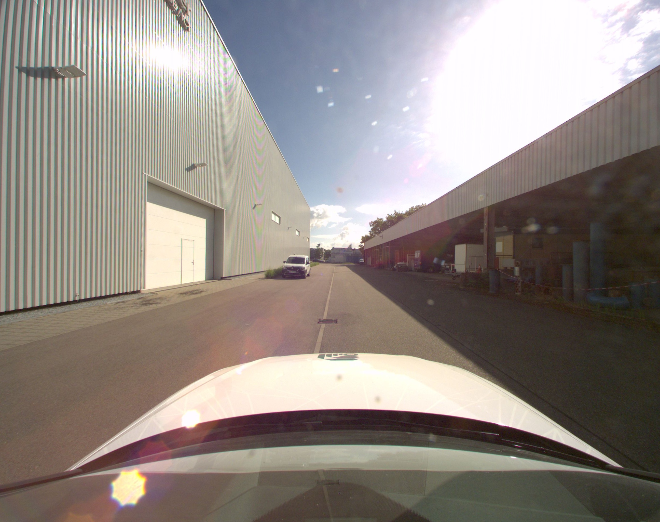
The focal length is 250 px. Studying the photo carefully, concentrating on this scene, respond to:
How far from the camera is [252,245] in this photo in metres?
21.1

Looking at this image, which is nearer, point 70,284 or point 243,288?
point 70,284

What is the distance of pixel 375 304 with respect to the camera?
815cm

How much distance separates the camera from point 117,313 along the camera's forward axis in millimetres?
6205

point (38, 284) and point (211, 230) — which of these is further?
point (211, 230)

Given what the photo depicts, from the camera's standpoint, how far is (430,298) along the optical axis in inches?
360

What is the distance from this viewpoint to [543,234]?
1276 cm

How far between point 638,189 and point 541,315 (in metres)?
11.7

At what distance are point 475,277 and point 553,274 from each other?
2714 mm

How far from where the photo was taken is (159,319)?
5781mm

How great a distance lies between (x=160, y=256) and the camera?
35.8 feet

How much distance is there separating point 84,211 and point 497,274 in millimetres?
14218

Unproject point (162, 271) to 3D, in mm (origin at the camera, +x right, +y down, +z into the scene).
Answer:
(-7708, 511, 11087)

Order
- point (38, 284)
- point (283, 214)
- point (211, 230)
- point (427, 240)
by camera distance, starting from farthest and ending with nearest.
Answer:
1. point (427, 240)
2. point (283, 214)
3. point (211, 230)
4. point (38, 284)

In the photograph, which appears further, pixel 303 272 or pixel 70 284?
pixel 303 272

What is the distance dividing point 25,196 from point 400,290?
12216 mm

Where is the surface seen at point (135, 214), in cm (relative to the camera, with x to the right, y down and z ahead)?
(-704, -157, 871)

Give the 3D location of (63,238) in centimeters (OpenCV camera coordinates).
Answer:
(-710, -55, 646)

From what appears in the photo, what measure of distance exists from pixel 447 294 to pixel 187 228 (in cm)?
1294

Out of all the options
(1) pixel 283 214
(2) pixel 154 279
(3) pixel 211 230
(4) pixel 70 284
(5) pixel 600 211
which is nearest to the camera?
(4) pixel 70 284

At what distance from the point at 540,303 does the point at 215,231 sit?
16299 millimetres

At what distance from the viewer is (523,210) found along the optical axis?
18502 millimetres

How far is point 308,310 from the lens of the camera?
299 inches
